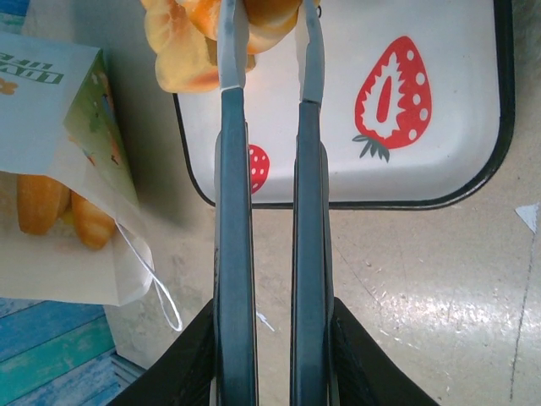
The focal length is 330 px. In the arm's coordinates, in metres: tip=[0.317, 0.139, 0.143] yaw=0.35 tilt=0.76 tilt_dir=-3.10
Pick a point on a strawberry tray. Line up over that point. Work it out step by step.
Strawberry tray: at (418, 110)
Spot straight below the gripper: (435, 208)
Gap right in the image ≈ -0.014 m
Gap up in the image ≈ 0.055 m
Image right, in the arm's axes = (cos(yaw), sin(yaw)) = (cos(0.35), sin(0.35)) = (0.939, 0.343)
Image up, in the arm's axes = (-sin(yaw), cos(yaw)) = (-0.343, 0.939)
Move = gap right · image right + gap up · image up = -0.014 · (0.939, 0.343) + 0.055 · (-0.343, 0.939) = (-0.032, 0.047) m
Goal = tip + move = (0.317, 0.139) + (-0.032, 0.047) = (0.285, 0.186) m
Distance to move = √((-0.032)² + 0.047²) = 0.057 m
Lined up to begin with (within 0.02 m)? 0.057 ≥ 0.02, so no
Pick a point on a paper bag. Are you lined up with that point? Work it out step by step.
Paper bag: at (59, 130)
Spot straight below the gripper: (435, 208)
Gap right in the image ≈ -0.249 m
Gap up in the image ≈ 0.043 m
Image right, in the arm's axes = (cos(yaw), sin(yaw)) = (cos(0.35), sin(0.35)) = (0.939, 0.343)
Image up, in the arm's axes = (-sin(yaw), cos(yaw)) = (-0.343, 0.939)
Move = gap right · image right + gap up · image up = -0.249 · (0.939, 0.343) + 0.043 · (-0.343, 0.939) = (-0.249, -0.045) m
Goal = tip + move = (0.317, 0.139) + (-0.249, -0.045) = (0.068, 0.094) m
Distance to move = √((-0.249)² + (-0.045)²) = 0.253 m
Lined up (within 0.02 m)? 0.253 ≥ 0.02, so no
